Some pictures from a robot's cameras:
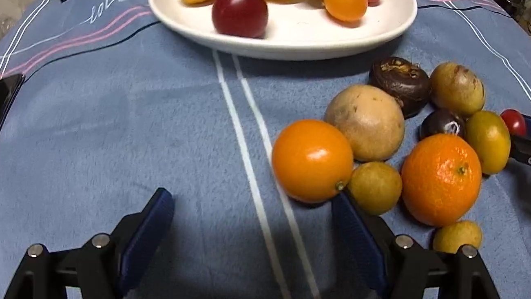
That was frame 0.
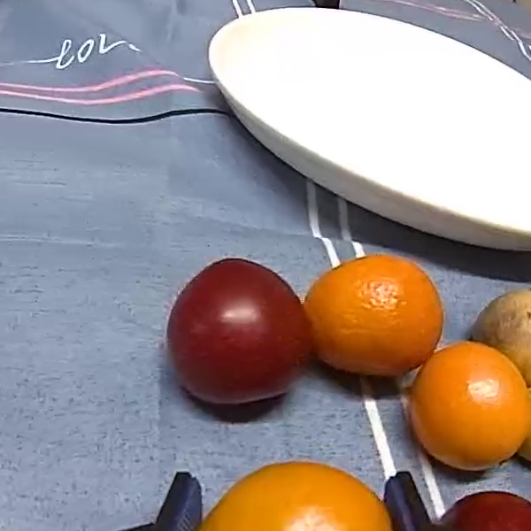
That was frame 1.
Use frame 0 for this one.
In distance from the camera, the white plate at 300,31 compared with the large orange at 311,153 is farther.
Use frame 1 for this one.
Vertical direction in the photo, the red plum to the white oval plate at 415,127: up.
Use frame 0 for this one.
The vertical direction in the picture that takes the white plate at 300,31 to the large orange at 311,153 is down.
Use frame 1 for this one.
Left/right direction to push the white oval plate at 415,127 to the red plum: left.
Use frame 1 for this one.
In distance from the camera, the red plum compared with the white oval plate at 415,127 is closer.
